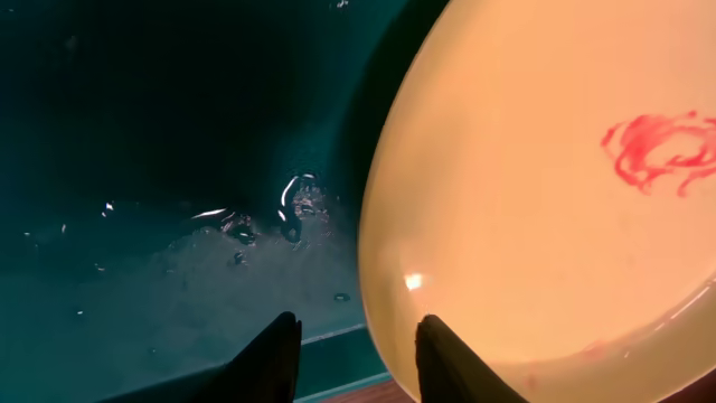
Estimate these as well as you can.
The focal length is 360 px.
Q: Is the separation between the point at (x=586, y=336) and the camera under 24 cm?
A. Yes
B. No
A: A. Yes
Q: Which is the far one, the point at (x=332, y=244) or the point at (x=279, y=39)?
A. the point at (x=279, y=39)
B. the point at (x=332, y=244)
A: B. the point at (x=332, y=244)
Q: Distance from the point at (x=586, y=336) to the point at (x=332, y=244)?
A. 11.9 cm
B. 6.8 cm
A: A. 11.9 cm
Q: farther from camera: the point at (x=170, y=205) or the point at (x=536, y=331)?
A. the point at (x=170, y=205)
B. the point at (x=536, y=331)
A: B. the point at (x=536, y=331)
Q: Is the point at (x=219, y=350) nearer to the camera than the point at (x=442, y=212), or the other way round?
A. the point at (x=219, y=350)
B. the point at (x=442, y=212)
A: B. the point at (x=442, y=212)
Q: I'd like to know the distance between the point at (x=170, y=205) and the point at (x=219, y=350).
A. 6.0 cm
B. 3.6 cm
A: A. 6.0 cm
Q: Roughly how far is the point at (x=442, y=212) from the point at (x=536, y=331) in the actual scene?
A. 1.6 cm
B. 3.5 cm
C. 0.8 cm
D. 7.6 cm
A: D. 7.6 cm
